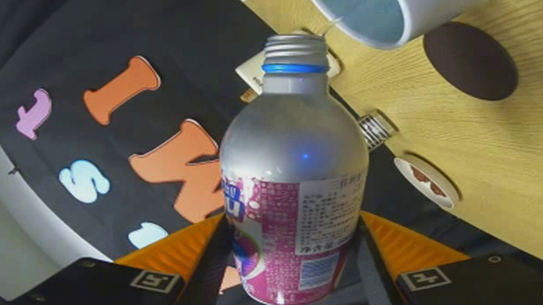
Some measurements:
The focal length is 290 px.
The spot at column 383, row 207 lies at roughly 105.0 cm from the camera.
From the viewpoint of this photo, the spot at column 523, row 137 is 19.9 cm away.
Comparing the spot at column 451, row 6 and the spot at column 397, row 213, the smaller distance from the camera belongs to the spot at column 451, row 6.
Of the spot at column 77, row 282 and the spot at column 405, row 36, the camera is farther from the spot at column 405, row 36.
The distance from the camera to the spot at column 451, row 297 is 6.4 cm.
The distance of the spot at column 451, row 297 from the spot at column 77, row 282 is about 11.7 cm.
